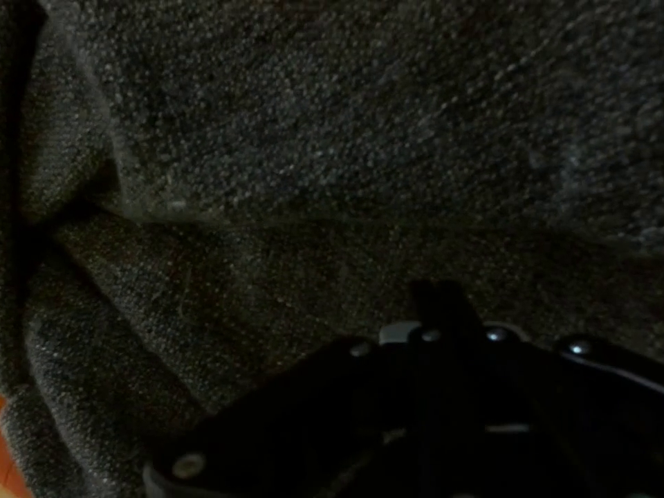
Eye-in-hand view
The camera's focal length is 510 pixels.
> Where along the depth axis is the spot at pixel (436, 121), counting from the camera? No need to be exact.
Around 16 cm.
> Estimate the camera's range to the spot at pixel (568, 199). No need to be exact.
Around 15 cm.
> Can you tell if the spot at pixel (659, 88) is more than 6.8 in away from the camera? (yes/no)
No.
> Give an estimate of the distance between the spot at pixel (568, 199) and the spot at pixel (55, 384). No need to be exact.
Around 23 cm.
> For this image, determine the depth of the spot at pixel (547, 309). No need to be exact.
Around 17 cm.
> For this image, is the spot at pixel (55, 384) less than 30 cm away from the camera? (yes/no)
Yes.
